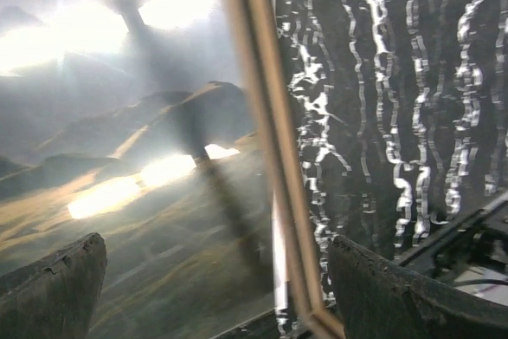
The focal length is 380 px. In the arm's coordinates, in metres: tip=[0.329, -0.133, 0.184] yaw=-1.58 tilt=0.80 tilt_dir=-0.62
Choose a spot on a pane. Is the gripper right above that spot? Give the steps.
Pane: pixel (63, 107)
Going straight down, the gripper lands at: (109, 172)
Gap right in the image ~ -0.029 m
Gap up in the image ~ 0.049 m
Image right, in the arm's axes = (cos(yaw), sin(yaw)) = (cos(-1.58), sin(-1.58)) = (-0.009, -1.000)
Image up, in the arm's axes = (-sin(yaw), cos(yaw)) = (1.000, -0.009)
Move = gap right * image right + gap up * image up = -0.029 * (-0.009, -1.000) + 0.049 * (1.000, -0.009) = (0.049, 0.029) m
Target = tip + move = (0.329, -0.133) + (0.049, 0.029) = (0.378, -0.104) m
Distance to move = sqrt(0.049**2 + 0.029**2) = 0.057 m
Lined up (within 0.02 m)? 0.057 >= 0.02, so no
